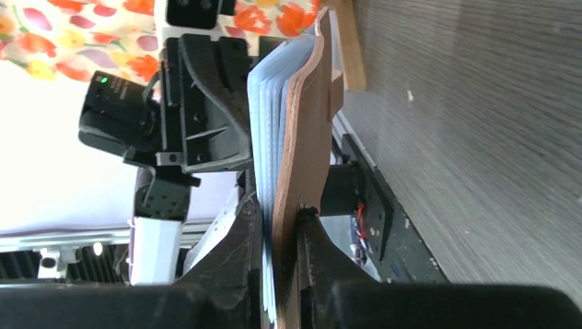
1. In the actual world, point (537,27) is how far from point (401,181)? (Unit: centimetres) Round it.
20 cm.
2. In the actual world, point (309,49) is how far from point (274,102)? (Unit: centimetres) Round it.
3 cm.
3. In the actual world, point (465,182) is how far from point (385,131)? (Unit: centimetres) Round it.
16 cm.
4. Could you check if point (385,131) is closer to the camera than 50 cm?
Yes.
